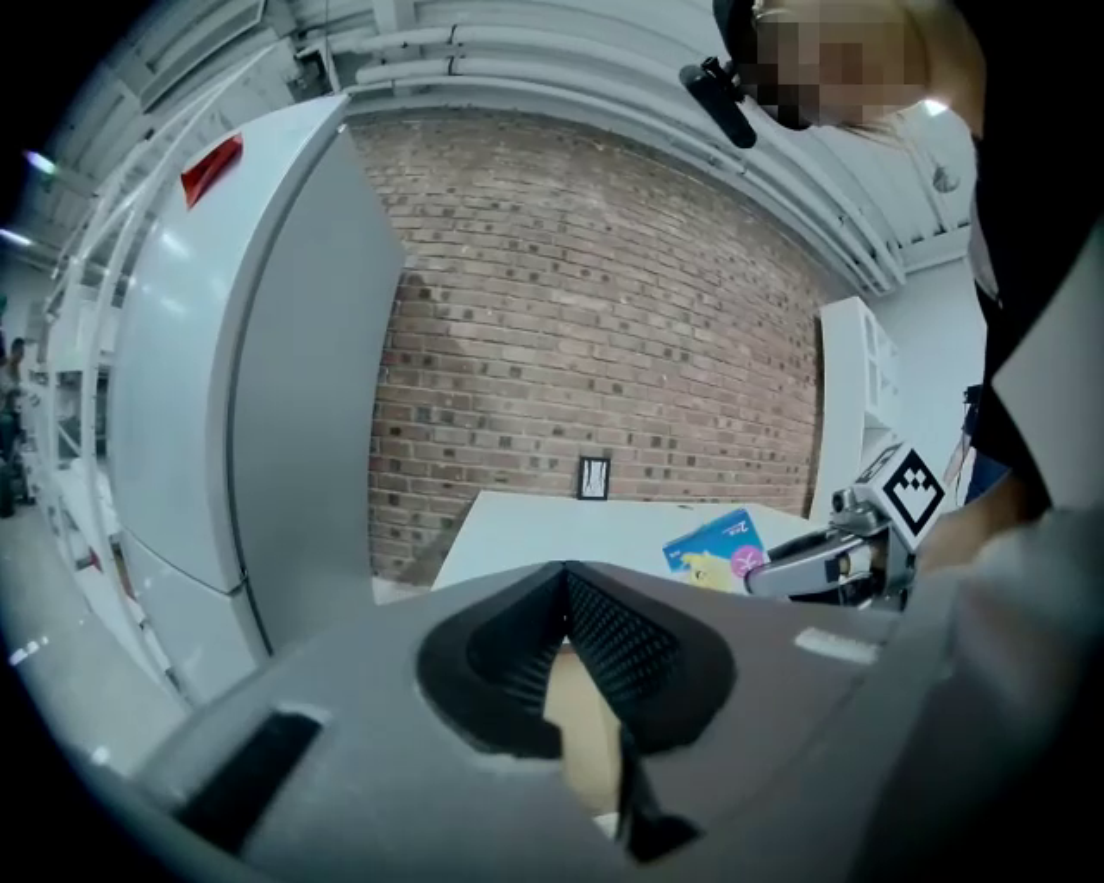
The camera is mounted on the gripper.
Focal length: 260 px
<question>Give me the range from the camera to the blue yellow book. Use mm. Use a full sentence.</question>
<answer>The camera's distance to the blue yellow book comes out to 202 millimetres.</answer>
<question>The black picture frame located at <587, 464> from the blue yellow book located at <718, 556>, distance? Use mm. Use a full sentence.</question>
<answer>Taking depth into account, the black picture frame located at <587, 464> and the blue yellow book located at <718, 556> are 682 millimetres apart.</answer>
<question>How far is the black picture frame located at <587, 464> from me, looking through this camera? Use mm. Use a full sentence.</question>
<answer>In this image, the depth of the black picture frame located at <587, 464> is roughly 882 millimetres.</answer>
